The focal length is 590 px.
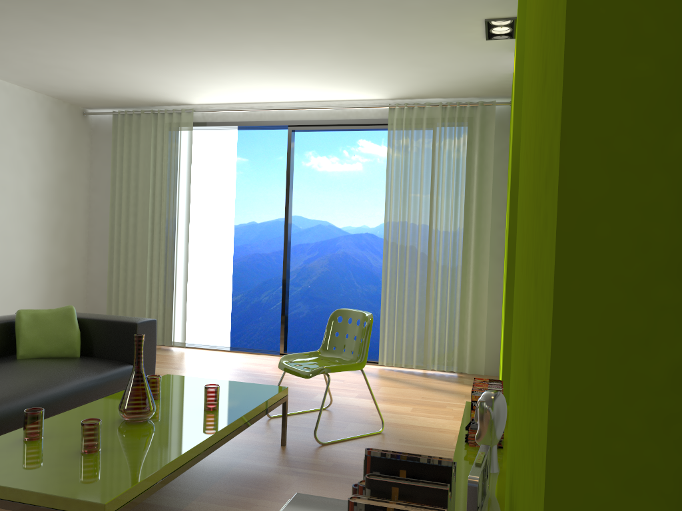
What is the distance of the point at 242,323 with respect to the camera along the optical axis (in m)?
12.3

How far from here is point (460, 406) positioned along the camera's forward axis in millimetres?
4520

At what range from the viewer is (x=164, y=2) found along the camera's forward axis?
3.60 meters

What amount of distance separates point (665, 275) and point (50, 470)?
2.27 meters

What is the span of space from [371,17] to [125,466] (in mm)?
2914

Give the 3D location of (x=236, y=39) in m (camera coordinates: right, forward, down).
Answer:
(-0.74, 4.21, -1.54)

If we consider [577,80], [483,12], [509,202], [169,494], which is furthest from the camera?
[483,12]

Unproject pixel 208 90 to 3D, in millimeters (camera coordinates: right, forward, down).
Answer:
(-1268, 5663, -1587)

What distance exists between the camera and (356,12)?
3.63 m

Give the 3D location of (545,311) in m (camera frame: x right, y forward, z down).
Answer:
(0.17, 0.48, 0.05)

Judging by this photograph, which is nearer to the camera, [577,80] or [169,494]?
[577,80]

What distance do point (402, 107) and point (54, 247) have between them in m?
3.96

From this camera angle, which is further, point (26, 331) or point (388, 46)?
point (388, 46)

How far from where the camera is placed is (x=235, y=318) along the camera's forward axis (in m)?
12.2

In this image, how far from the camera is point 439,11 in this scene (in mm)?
3575

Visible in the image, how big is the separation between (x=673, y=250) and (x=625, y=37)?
0.15 metres

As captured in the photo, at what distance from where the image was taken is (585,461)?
1.36 feet

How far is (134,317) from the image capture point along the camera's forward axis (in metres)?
4.20

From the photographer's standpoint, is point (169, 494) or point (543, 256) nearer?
point (543, 256)

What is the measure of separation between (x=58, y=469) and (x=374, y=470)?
5.10 feet

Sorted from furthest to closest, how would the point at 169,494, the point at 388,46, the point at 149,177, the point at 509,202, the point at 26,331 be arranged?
1. the point at 149,177
2. the point at 388,46
3. the point at 26,331
4. the point at 509,202
5. the point at 169,494

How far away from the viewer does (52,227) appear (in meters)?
6.29

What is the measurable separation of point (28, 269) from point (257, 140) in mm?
6901
